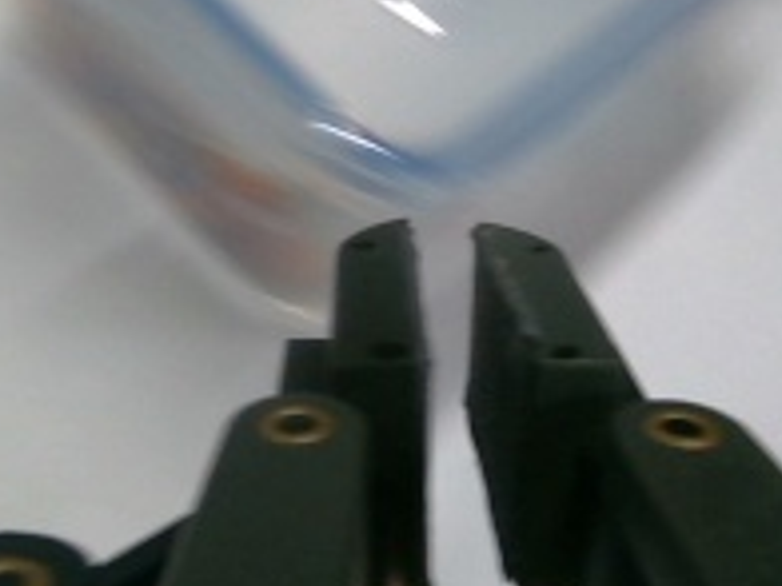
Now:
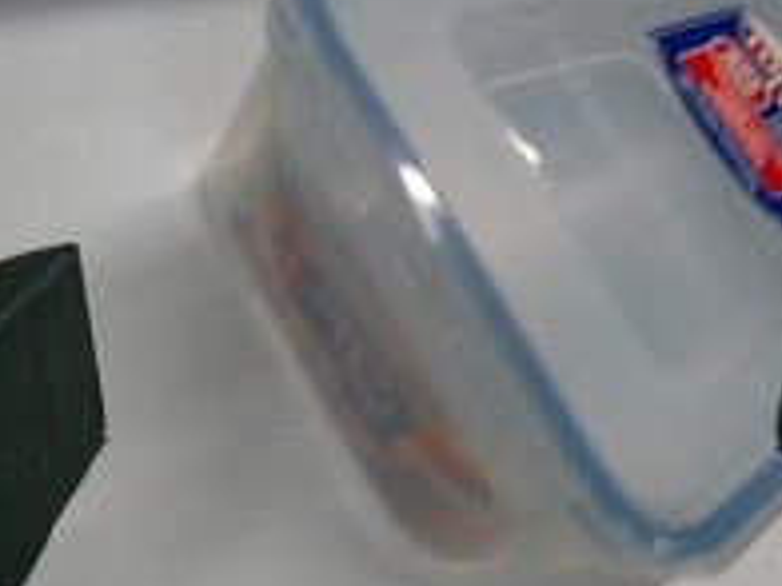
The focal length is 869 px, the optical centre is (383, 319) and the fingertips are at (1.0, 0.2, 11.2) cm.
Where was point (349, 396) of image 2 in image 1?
[176, 169]
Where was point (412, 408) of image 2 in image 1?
[200, 141]
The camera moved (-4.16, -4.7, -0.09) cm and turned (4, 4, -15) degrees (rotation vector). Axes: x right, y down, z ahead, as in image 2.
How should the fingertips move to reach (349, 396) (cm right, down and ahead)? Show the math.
Same point in image 1: (176, 169)
Lens distortion: small
Corrected for the turn = (176, 169) rotated by (-4, -4, 15) degrees = (153, 172)
Parallax in y = 172 - 396 = -224 px
Pixels from centre = 172 - 319 = -147 px
Depth = (focal length * move down - pixels from centre * move ahead) / parallax = (869 * (-4.7) - (-147) * (-0.09)) / (-224) = (-4084.3 - 13.23) / (-224) = -4097.53 / (-224) = 18.3 cm
Right of the camera = (x - centre x) * depth / focal length = (349 - 383) * 18.3 / 869 = -0.7 cm
Down from the camera = (y - centre y) * depth / focal length = (396 - 319) * 18.3 / 869 = 1.6 cm
Offset = (right, down, depth) - fingertips = (-0.7, 1.6, 18.3) - (1.0, 0.2, 11.2) = (-1.7, 1.4, 7.1) cm
Is that point where the fingertips would close? no
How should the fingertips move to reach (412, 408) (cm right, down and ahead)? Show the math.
Same point in image 1: (200, 141)
Lens distortion: small
Corrected for the turn = (200, 141) rotated by (-4, -4, 15) degrees = (184, 152)
Parallax in y = 152 - 408 = -256 px
Pixels from centre = 152 - 319 = -167 px
Depth = (focal length * move down - pixels from centre * move ahead) / parallax = (869 * (-4.7) - (-167) * (-0.09)) / (-256) = (-4084.3 - 15.03) / (-256) = -4099.33 / (-256) = 16.0 cm
Right of the camera = (x - centre x) * depth / focal length = (412 - 383) * 16.0 / 869 = 0.5 cm
Down from the camera = (y - centre y) * depth / focal length = (408 - 319) * 16.0 / 869 = 1.6 cm
Offset = (right, down, depth) - fingertips = (0.5, 1.6, 16.0) - (1.0, 0.2, 11.2) = (-0.5, 1.4, 4.8) cm
Is that point where the fingertips would close? no
